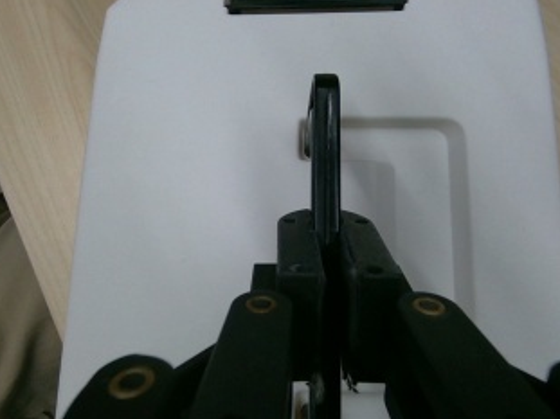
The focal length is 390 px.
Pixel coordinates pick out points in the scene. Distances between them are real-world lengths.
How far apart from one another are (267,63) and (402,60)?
65mm

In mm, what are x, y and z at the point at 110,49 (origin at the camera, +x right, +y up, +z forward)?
(-84, 79, 194)

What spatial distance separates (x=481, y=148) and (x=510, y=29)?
2.45 inches

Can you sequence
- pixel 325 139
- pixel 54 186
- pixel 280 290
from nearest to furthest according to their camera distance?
pixel 280 290 < pixel 325 139 < pixel 54 186

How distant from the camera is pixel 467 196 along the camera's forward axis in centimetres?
17.9

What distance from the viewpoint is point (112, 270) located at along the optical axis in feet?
0.58

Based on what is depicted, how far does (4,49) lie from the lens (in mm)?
247

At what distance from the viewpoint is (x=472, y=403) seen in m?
0.05

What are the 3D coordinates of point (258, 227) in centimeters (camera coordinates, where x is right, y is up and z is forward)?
(-1.0, -0.8, 17.9)

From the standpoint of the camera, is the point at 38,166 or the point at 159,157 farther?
the point at 38,166

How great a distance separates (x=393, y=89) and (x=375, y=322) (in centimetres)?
14.2

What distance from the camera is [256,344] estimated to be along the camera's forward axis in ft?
0.20

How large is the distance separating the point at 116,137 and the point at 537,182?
198 mm

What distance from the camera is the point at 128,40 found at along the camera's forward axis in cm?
19.4

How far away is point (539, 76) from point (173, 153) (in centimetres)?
17.8

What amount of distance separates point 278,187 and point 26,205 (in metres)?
0.15

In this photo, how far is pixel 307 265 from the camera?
80mm

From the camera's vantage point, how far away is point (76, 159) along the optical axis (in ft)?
0.75

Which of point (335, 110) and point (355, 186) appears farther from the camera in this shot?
point (355, 186)

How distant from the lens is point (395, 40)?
7.45 inches

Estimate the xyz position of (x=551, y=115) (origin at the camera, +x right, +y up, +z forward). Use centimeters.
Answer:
(12.9, 4.4, 18.3)

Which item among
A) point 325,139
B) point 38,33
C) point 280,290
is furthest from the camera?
point 38,33

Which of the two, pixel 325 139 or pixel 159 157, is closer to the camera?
pixel 325 139
